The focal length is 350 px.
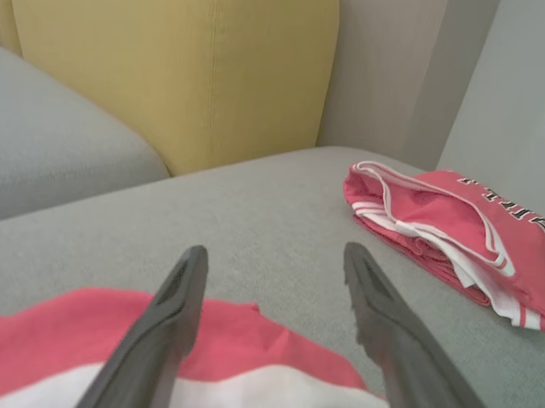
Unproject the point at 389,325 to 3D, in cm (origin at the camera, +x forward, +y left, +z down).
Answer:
(7.4, -2.6, 2.7)

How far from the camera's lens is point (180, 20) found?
51.4cm

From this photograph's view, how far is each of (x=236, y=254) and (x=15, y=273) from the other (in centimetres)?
15.5

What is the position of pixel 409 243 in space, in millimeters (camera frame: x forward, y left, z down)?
(301, -120, 35)

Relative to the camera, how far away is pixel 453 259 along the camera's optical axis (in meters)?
0.270

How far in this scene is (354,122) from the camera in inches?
27.98

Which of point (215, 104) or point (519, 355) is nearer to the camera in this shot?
point (519, 355)

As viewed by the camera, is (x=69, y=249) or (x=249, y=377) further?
(x=69, y=249)

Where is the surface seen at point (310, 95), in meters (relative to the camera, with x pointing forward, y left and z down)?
(0.668, -0.072, -0.205)

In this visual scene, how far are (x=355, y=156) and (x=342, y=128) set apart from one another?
0.563 feet

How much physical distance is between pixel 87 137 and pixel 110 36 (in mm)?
263

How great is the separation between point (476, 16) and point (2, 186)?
2.661ft

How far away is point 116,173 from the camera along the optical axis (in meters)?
0.520

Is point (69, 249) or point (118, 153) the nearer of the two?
point (69, 249)

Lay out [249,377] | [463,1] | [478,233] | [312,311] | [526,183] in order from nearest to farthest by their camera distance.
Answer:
[249,377] → [312,311] → [478,233] → [463,1] → [526,183]

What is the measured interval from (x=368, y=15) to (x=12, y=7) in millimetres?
1193

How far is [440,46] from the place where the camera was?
1.964 feet

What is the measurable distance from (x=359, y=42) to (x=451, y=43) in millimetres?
161

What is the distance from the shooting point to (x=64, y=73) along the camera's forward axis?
91.5 cm

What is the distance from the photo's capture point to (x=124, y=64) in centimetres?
65.8

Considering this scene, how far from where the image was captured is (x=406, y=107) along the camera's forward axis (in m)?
0.637

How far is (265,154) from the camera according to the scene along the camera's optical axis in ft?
2.114

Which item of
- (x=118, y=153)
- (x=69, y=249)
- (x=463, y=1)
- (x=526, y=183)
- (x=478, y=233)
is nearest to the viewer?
(x=69, y=249)
